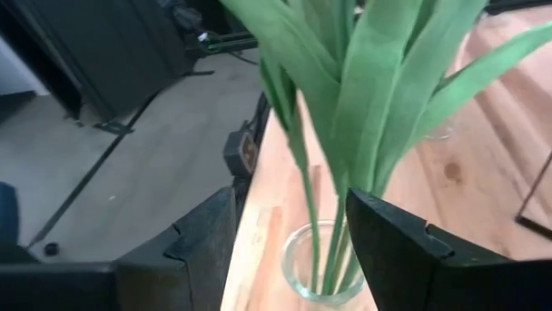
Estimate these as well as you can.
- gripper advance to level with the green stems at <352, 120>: 2.9 centimetres
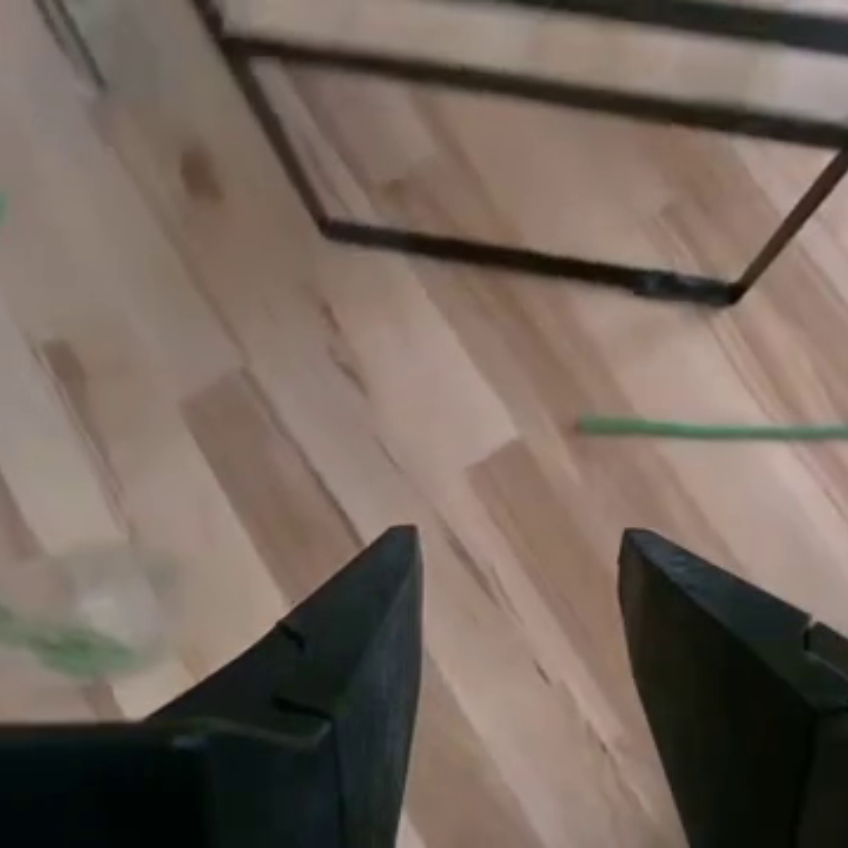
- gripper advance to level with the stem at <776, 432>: 23.2 centimetres
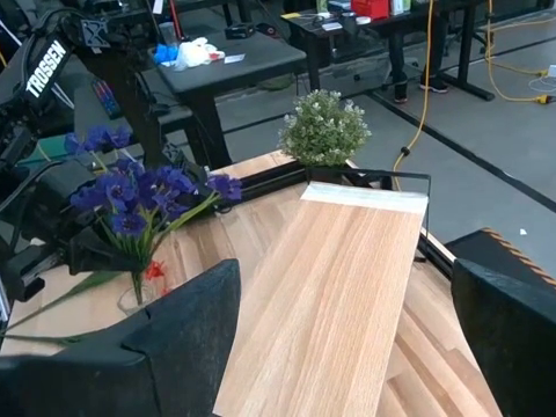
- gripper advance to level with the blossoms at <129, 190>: 24.9 centimetres
